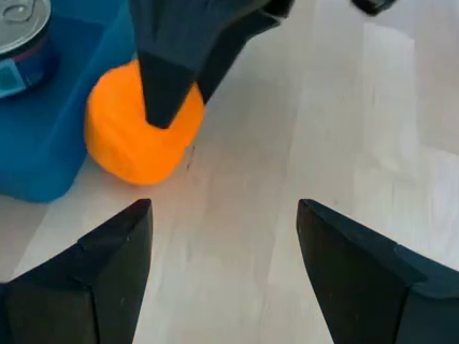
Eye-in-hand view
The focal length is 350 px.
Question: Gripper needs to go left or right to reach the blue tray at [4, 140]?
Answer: Left

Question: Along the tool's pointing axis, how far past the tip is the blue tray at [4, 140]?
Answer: About 13.0 centimeters

